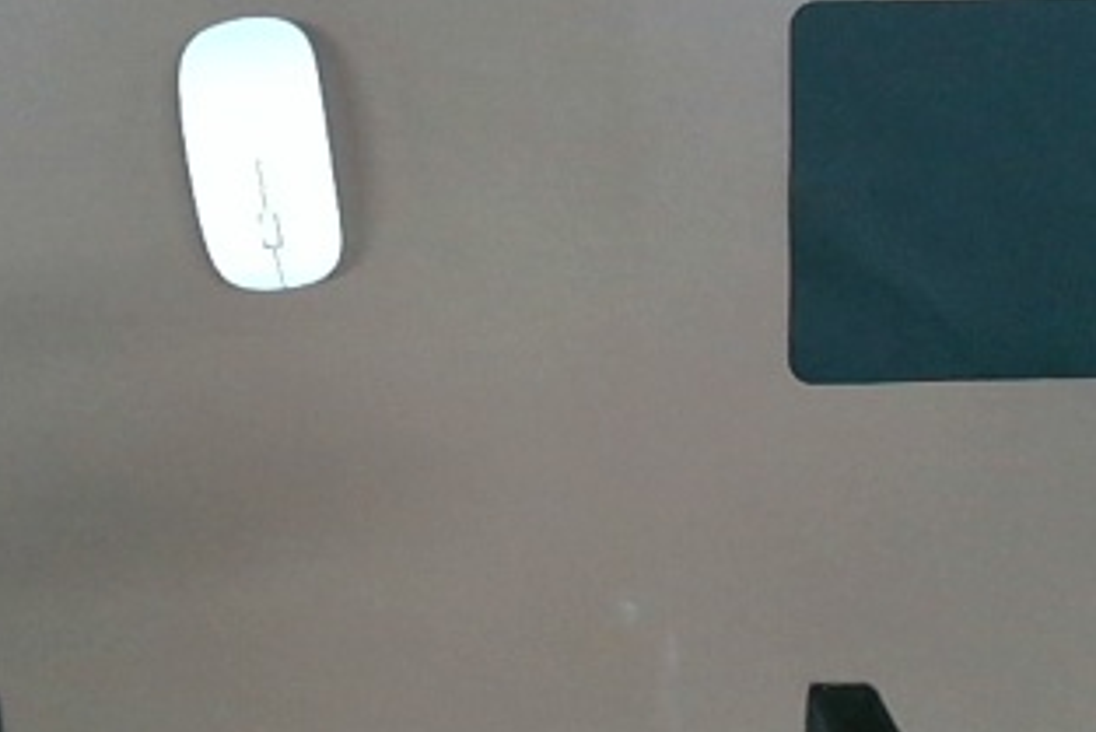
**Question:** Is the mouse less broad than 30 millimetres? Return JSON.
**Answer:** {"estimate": false}

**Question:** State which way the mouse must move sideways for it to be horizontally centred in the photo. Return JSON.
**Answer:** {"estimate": "right"}

